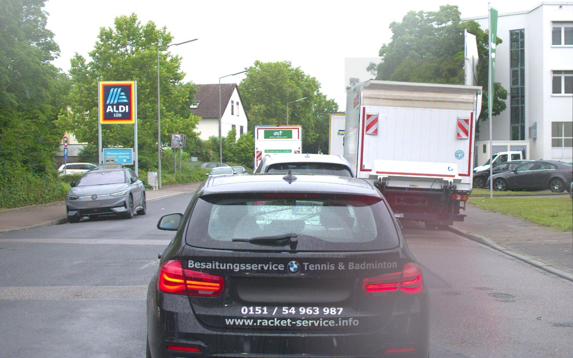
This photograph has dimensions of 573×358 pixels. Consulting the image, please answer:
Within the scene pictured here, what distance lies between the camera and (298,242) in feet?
20.9

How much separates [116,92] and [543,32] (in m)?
34.5

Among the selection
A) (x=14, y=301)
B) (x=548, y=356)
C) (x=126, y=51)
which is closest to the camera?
(x=548, y=356)

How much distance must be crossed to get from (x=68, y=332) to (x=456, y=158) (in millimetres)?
14521

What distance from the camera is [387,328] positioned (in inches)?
224

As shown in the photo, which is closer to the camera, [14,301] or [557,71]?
[14,301]

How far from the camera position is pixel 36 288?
1262cm

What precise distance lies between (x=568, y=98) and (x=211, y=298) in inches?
2826

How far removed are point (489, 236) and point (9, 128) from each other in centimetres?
1852

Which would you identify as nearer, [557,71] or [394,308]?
[394,308]

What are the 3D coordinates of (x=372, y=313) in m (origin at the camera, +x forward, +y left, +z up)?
(5.70, -0.49, -0.76)

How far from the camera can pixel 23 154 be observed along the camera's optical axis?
33724 millimetres

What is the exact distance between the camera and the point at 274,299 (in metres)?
5.74

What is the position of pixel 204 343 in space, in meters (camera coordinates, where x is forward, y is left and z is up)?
(5.63, 0.44, -0.92)

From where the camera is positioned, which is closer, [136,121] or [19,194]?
[19,194]

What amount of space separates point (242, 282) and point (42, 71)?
31485 mm

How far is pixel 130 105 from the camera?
59281 mm

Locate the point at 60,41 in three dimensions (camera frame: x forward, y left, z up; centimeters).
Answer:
(4223, 925, 552)

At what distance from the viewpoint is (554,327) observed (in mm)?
9930

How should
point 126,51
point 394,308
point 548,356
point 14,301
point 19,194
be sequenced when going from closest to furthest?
point 394,308 < point 548,356 < point 14,301 < point 19,194 < point 126,51

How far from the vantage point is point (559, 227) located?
23.7 metres

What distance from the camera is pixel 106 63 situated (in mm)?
70017

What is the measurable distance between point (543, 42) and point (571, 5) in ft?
12.6
